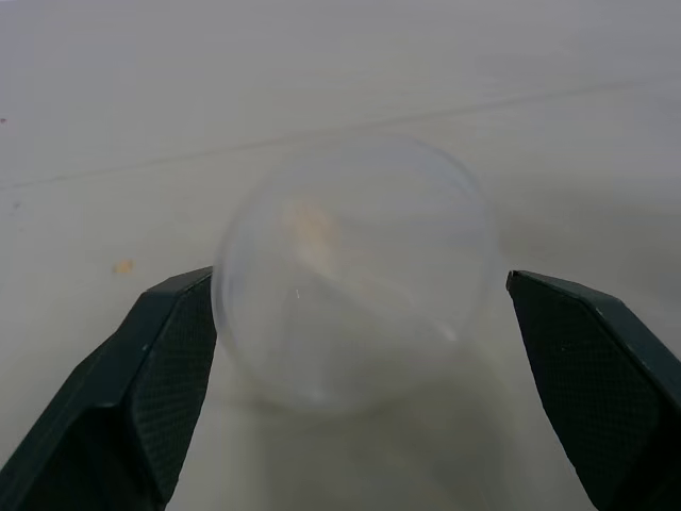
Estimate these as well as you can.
In this picture, how far from the camera is the surface at x=164, y=298?
1. 48 mm
2. 113 mm
3. 173 mm
4. 73 mm
Answer:
4.
In this picture, how far from the camera is the surface at x=194, y=367?
1. 36 mm
2. 173 mm
3. 79 mm
Answer:
3.
In this picture, how far from the camera is the surface at x=130, y=319?
1. 45 mm
2. 29 mm
3. 68 mm
Answer:
3.
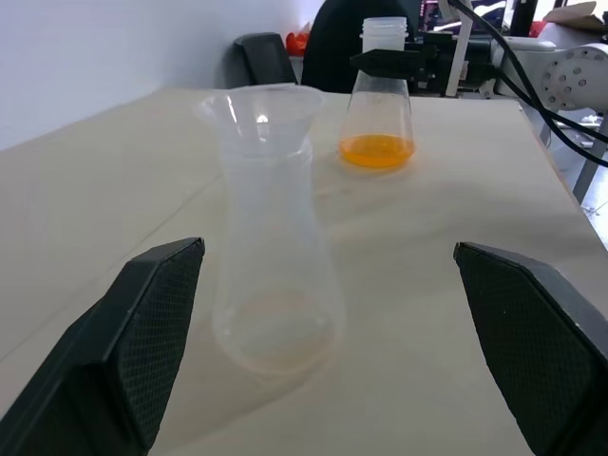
In this picture, how far from the camera is the surface at x=514, y=89?
1. 330 mm
2. 234 mm
Answer:
1.
In this picture, how far from the camera is the surface at x=21, y=340?
1. 540 mm
2. 256 mm
Answer:
2.
In this picture, how far from the camera is the surface at x=23, y=360?
1. 454 mm
2. 242 mm
3. 129 mm
Answer:
2.
